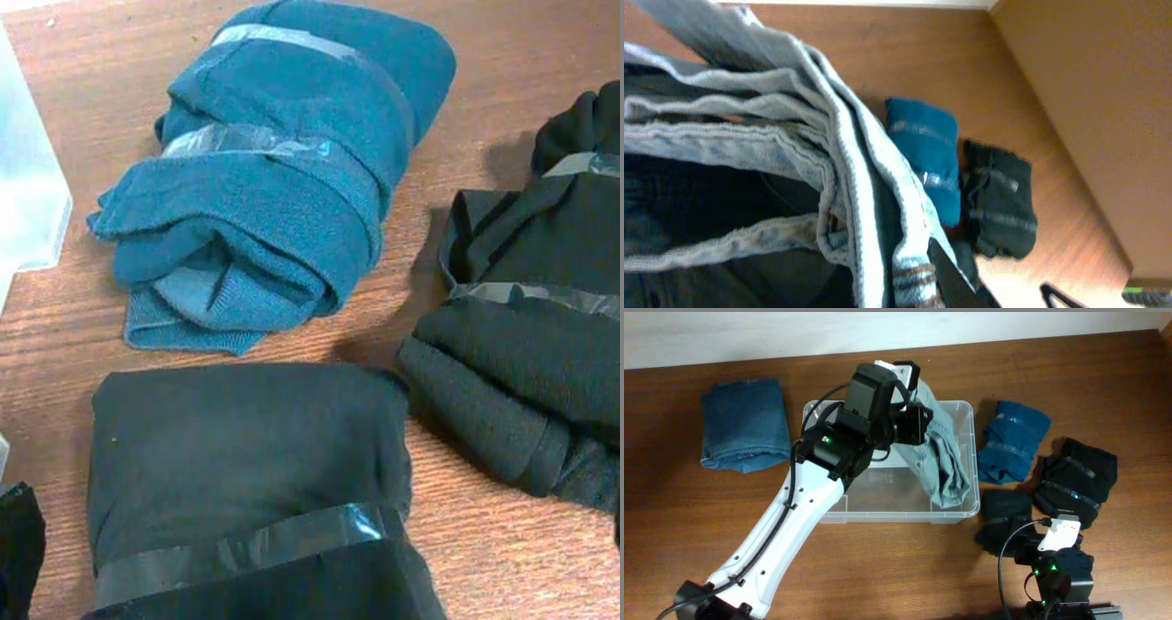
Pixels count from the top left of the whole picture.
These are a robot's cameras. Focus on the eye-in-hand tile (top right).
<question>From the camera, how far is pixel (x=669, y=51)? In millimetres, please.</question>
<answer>347 millimetres</answer>
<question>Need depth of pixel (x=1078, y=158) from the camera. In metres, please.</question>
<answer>0.722 metres</answer>
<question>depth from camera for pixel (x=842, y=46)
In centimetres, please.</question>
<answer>48.5 centimetres</answer>
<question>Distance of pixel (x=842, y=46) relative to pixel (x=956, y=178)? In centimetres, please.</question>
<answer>29.9 centimetres</answer>
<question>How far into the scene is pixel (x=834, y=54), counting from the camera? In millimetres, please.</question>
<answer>470 millimetres</answer>
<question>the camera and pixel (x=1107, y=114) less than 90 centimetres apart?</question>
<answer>yes</answer>
